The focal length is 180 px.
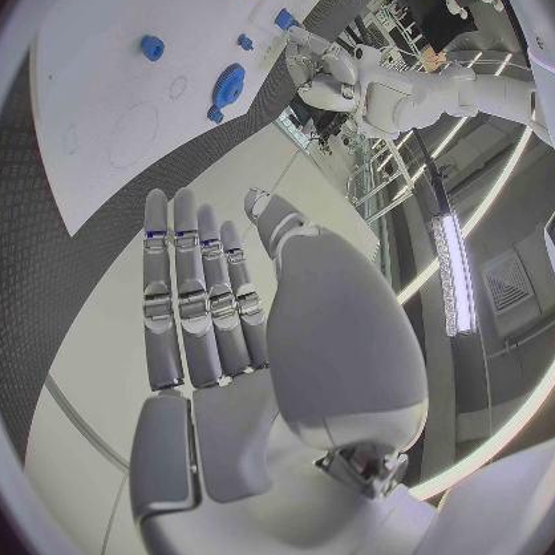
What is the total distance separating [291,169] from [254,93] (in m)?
1.176

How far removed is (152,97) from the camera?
113mm

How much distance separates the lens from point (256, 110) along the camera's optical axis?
417mm

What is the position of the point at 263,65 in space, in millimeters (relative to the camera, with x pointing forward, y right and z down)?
(242, -30, -315)

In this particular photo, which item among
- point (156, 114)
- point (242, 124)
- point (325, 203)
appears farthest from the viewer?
point (325, 203)

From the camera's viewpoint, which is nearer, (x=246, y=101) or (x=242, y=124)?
(x=246, y=101)

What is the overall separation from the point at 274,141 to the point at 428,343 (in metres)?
2.626

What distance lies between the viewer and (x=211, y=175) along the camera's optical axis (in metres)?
1.161

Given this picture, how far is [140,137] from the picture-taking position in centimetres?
13.8

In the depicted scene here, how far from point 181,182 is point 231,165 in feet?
3.364

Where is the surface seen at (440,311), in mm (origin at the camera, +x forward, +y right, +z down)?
(1743, 2097, 392)

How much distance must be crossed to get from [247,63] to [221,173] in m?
1.103

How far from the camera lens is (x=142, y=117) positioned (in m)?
0.121

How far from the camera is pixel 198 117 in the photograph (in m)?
0.214

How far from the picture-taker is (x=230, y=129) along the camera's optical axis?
14.45 inches

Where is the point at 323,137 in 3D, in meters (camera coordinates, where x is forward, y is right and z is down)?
(1.818, 0.534, -1.319)

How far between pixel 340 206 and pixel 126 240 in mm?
1666

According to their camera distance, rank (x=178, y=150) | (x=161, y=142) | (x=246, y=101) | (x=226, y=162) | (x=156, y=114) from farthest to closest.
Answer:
(x=226, y=162)
(x=246, y=101)
(x=178, y=150)
(x=161, y=142)
(x=156, y=114)

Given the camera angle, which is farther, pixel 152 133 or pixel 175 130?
pixel 175 130

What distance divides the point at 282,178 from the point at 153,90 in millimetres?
1383

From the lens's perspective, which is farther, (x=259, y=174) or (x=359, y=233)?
(x=359, y=233)

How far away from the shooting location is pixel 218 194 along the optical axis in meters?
1.189

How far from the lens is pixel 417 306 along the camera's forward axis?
81.18 inches
